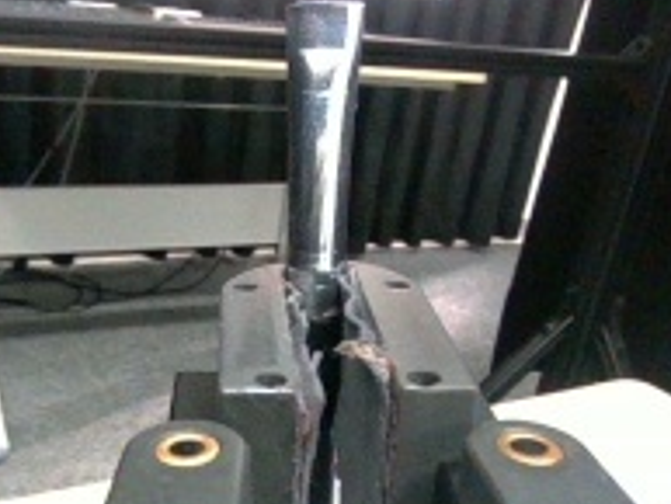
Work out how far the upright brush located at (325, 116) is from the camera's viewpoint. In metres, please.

0.095 m

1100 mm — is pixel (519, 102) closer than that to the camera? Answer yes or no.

No

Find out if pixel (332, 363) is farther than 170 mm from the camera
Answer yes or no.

No

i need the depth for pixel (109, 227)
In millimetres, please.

1658 mm

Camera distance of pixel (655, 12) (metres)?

1.369 m

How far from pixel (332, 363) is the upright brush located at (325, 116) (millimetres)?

31 mm

